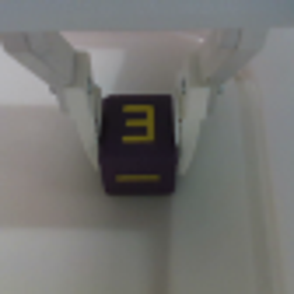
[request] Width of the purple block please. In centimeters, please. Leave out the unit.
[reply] 3.4
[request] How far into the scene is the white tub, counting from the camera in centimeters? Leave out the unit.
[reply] 16.4
